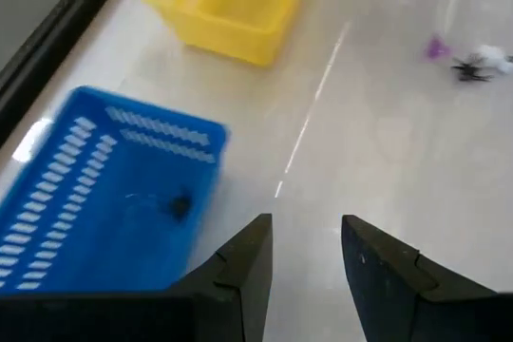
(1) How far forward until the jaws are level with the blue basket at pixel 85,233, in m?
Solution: 0.10 m
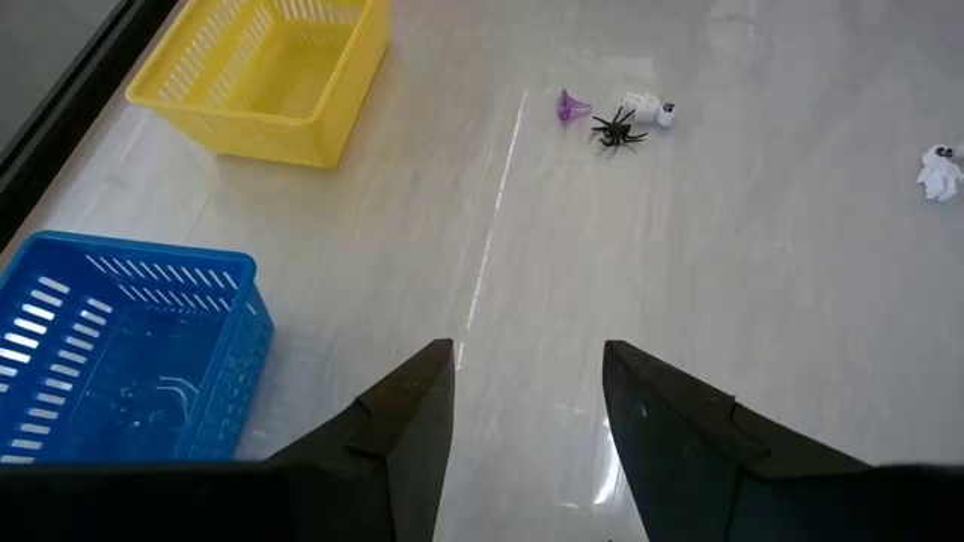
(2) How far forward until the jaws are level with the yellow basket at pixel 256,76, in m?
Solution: 0.27 m
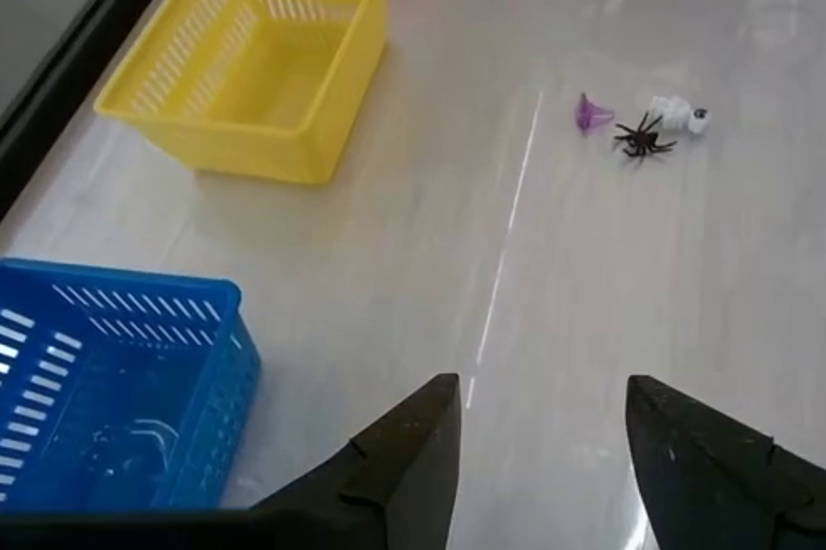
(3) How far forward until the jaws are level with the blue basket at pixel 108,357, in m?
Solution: 0.14 m
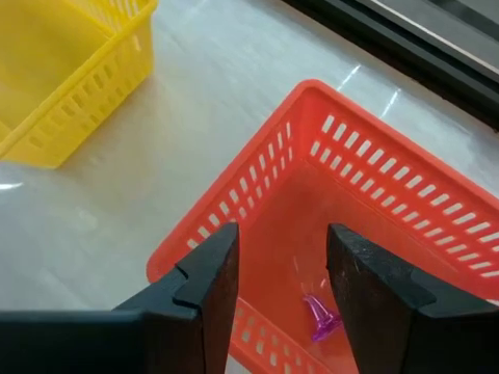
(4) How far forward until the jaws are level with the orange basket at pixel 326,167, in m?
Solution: 0.09 m
